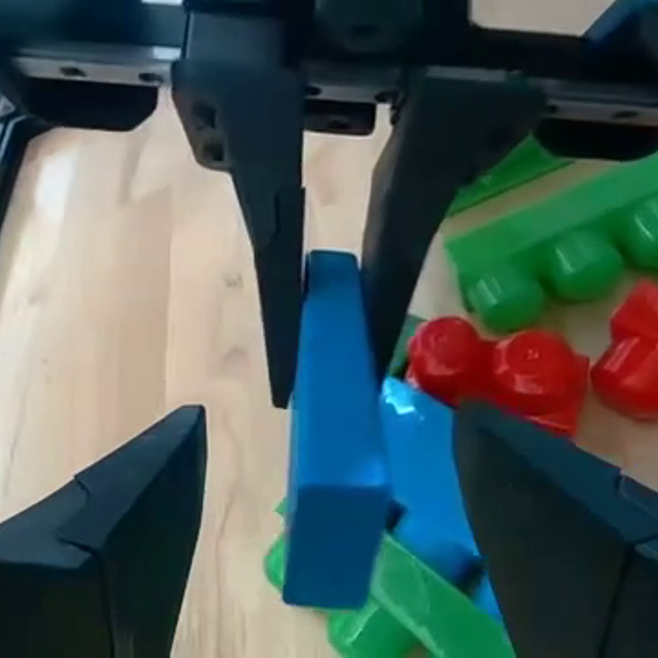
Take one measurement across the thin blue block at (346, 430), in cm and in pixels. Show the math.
Actual span ≈ 1.5 cm
Edge pixels: (290, 428), (380, 432)
Apparent span = √((380 - 290)² + (432 - 428)²) = 90 px
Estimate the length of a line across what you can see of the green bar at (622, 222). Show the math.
Actual span ≈ 4.1 cm
Edge pixels: (601, 175), (642, 267)
Apparent span = √((642 - 601)² + (267 - 175)²) = 101 px
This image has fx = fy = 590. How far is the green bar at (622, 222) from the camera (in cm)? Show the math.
Distance = focal length · actual span / apparent span = 590 · 4.1 / 101 = 24.0 cm
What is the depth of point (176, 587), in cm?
7.6
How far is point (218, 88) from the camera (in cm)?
12.6
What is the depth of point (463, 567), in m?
0.183
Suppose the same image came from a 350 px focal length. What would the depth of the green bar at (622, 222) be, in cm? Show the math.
Distance = focal length · actual span / apparent span = 350 · 4.1 / 101 = 14.2 cm
